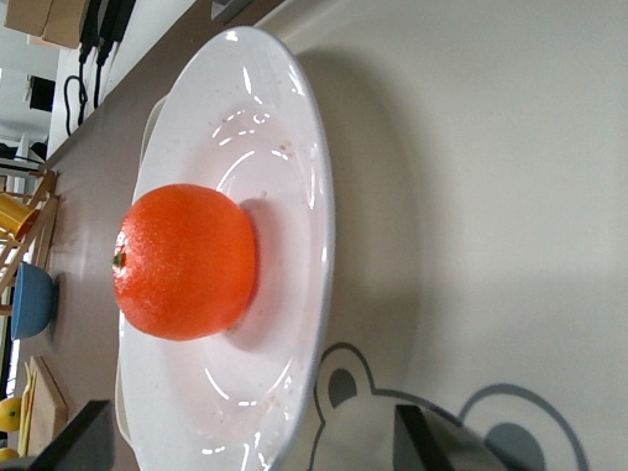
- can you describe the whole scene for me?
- the view is turned sideways, with a shiny white dish holding an orange fruit up close on a pale surface that has a grey cartoon outline on it. behind it there's a blue bowl, a yellow cup on a wooden rack and some yellow fruit near a wooden board. black cables run along a white surface in the top left, and dark gripper fingers show at the bottom.
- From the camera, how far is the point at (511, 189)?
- 12.6 cm.
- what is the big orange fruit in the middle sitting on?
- a white plate
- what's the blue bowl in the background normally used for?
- it's normally used for holding or serving food.
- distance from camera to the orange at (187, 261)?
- 19.4 cm.
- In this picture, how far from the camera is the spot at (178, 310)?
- 19.8 cm.
